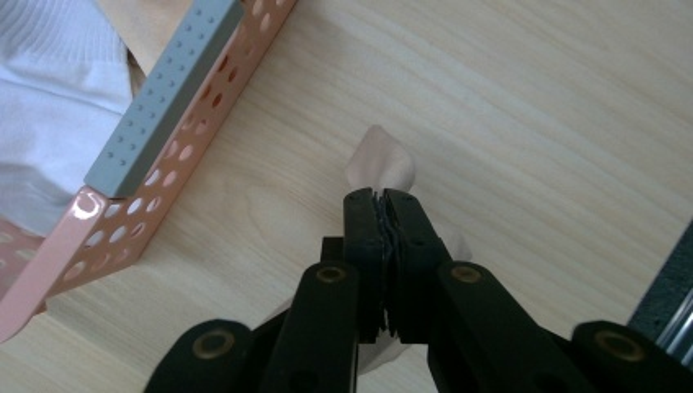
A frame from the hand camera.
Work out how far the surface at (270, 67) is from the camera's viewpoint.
7.7 in
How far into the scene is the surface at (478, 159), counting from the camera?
7.6 in
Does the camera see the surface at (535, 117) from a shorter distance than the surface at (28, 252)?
no
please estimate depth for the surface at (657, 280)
7.6 in
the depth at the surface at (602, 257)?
7.6 in
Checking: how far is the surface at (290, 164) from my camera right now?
7.7 in
